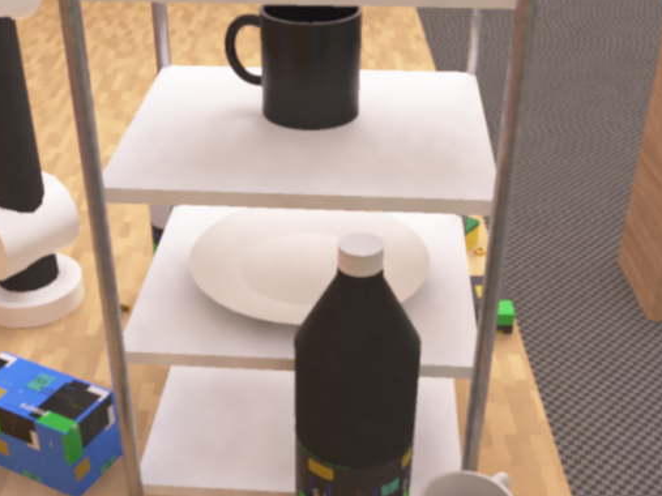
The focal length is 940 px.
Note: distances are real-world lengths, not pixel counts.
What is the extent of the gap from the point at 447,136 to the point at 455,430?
0.298 m

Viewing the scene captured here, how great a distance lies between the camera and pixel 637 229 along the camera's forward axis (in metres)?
2.724

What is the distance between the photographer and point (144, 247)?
1.209 m

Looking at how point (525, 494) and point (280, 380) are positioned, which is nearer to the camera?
point (525, 494)

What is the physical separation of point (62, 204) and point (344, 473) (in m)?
0.534

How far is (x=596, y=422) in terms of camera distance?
7.446 ft

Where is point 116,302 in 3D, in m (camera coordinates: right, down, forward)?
(-0.167, 0.042, 0.727)

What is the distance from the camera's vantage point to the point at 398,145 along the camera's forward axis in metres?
0.747

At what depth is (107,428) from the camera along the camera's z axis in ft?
2.776

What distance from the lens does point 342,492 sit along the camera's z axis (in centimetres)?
66.6

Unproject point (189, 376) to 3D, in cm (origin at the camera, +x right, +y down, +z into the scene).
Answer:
(-14.5, 13.2, 96.3)

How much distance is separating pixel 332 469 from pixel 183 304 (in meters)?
0.228

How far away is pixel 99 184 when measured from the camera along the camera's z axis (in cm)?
67.3

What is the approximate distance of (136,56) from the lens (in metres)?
1.825

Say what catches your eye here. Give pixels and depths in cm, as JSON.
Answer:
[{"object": "bottle", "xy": [354, 431], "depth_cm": 63.6}, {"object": "mug", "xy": [304, 63], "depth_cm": 74.1}, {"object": "plate", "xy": [295, 259], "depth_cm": 87.3}]

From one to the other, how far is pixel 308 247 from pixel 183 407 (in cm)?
20.3

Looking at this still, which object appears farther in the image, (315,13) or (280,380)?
(280,380)
